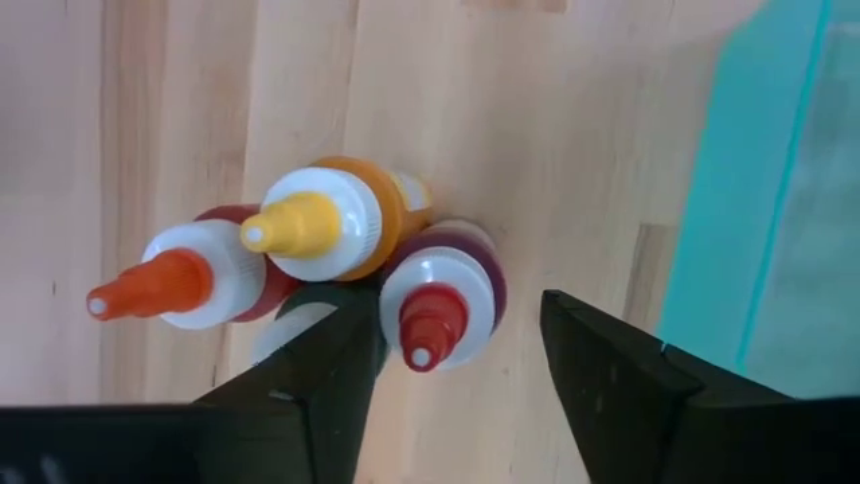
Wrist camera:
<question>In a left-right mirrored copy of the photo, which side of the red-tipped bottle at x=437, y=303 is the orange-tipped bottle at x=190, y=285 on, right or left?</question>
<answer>Right.</answer>
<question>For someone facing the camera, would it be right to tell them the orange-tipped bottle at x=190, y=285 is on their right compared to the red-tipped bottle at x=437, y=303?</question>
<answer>Yes.</answer>
